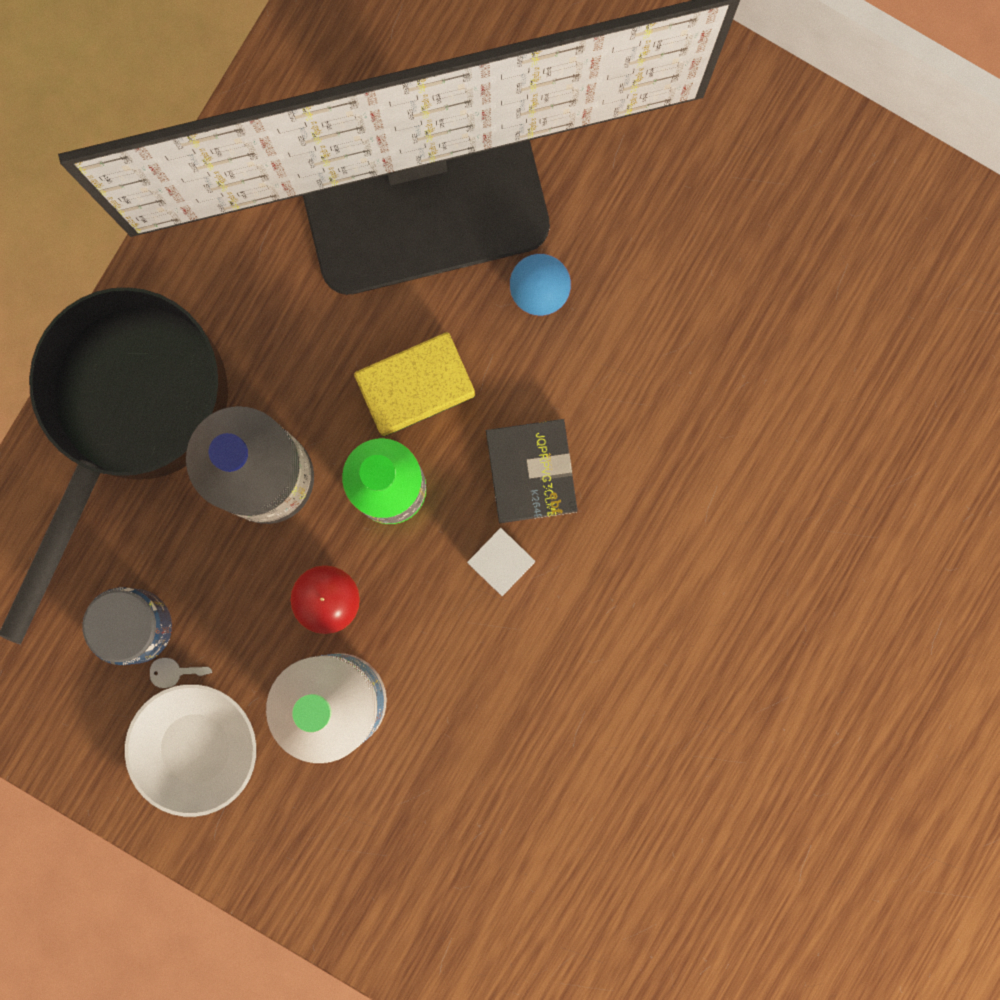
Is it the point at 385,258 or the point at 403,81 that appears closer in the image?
the point at 403,81

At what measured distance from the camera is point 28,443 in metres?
2.145

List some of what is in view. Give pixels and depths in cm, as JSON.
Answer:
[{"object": "bowl", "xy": [190, 750], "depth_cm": 212.5}, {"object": "monitor", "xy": [412, 147], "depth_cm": 196.0}]

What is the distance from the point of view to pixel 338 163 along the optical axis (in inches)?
76.84

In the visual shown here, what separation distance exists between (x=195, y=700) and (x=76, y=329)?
0.362m

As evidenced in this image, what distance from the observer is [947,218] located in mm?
2155

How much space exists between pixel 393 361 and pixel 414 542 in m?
0.171

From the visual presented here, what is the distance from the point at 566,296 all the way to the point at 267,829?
0.567 meters

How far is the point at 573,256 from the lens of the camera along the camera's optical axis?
2.154 metres

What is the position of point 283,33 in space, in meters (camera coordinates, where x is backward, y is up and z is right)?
(-2.166, 0.442, -0.205)

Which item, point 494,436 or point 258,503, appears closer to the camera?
point 258,503

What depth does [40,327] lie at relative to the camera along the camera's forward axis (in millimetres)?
3078

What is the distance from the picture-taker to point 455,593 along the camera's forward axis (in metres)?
2.137

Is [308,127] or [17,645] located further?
[17,645]

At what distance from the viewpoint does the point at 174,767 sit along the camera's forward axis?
6.970 ft

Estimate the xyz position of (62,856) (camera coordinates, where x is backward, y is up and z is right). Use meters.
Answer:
(-3.039, -0.474, -0.581)

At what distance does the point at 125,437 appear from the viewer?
7.025 ft

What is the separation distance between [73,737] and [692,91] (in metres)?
0.819
